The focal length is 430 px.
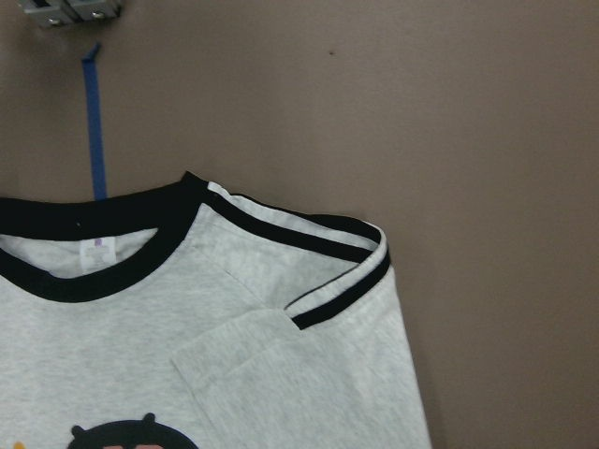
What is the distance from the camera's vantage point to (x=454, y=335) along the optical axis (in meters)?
0.313

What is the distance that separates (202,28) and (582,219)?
0.317 m

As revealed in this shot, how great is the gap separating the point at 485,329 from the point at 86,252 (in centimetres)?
29.7

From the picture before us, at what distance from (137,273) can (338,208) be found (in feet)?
0.509

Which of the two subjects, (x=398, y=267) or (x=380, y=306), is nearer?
(x=380, y=306)

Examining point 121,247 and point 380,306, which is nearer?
point 380,306

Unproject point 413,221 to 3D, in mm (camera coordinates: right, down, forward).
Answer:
(83, -1, 318)

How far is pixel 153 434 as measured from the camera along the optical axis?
308 mm

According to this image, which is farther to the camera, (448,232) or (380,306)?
(448,232)

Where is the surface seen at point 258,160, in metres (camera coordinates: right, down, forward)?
(-0.031, -0.047, 0.323)

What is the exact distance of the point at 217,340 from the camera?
12.18 inches

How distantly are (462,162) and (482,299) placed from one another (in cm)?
10.2

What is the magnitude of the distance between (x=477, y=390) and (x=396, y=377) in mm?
64

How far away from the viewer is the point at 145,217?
1.047ft

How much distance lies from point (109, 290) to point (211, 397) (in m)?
0.106

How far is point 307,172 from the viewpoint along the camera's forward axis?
32.2cm

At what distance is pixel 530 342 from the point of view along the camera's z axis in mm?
312

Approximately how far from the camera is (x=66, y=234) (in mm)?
321

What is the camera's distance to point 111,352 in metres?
0.313

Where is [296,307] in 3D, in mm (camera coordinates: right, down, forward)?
(-3, 55, 284)

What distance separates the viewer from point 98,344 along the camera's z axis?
314 millimetres
